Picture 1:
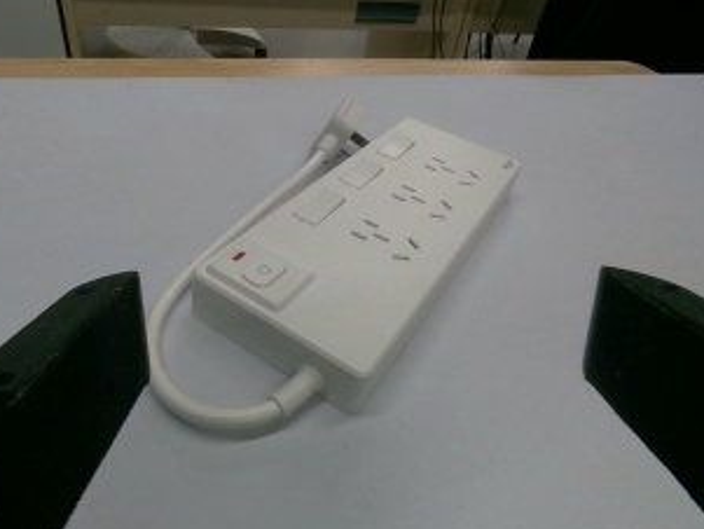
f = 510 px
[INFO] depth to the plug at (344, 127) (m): 0.319
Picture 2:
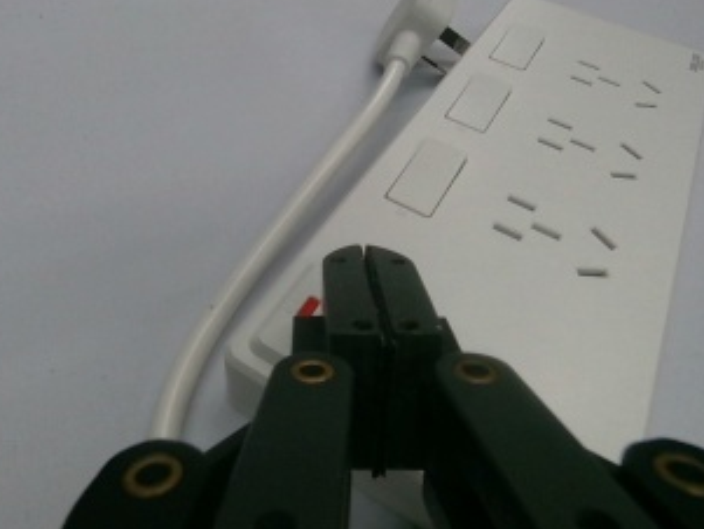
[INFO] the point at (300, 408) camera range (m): 0.064
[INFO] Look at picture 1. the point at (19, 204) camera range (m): 0.252
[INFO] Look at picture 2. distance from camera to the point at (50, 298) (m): 0.135
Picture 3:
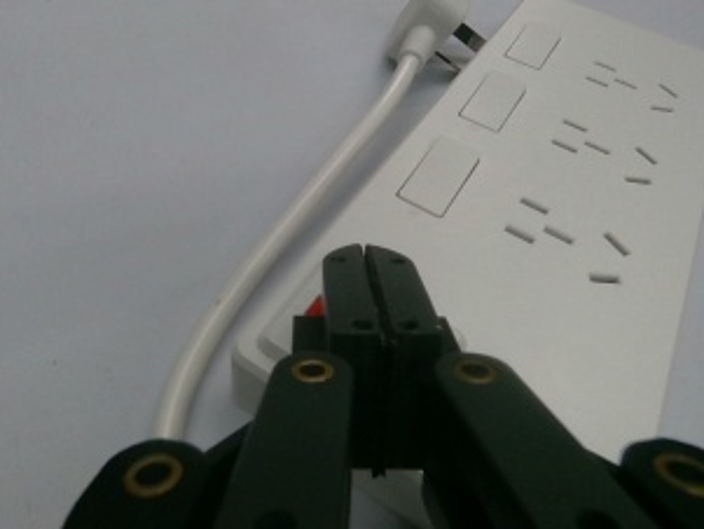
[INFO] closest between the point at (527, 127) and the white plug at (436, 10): point at (527, 127)
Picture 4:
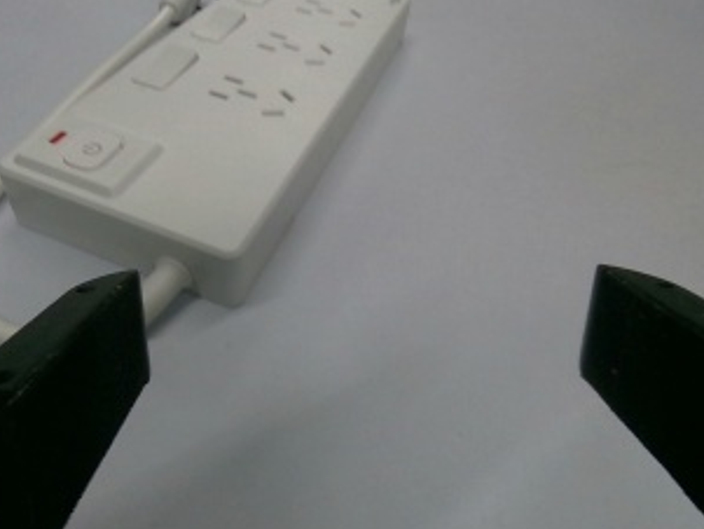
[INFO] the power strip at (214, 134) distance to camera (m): 0.176
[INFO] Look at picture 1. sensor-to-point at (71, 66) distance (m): 0.426
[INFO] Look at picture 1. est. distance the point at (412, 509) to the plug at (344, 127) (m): 0.223
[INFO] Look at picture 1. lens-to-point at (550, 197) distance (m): 0.359
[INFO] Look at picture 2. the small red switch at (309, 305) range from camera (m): 0.104
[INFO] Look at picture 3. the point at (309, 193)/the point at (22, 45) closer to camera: point at (309, 193)
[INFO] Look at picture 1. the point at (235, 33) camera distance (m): 1.837
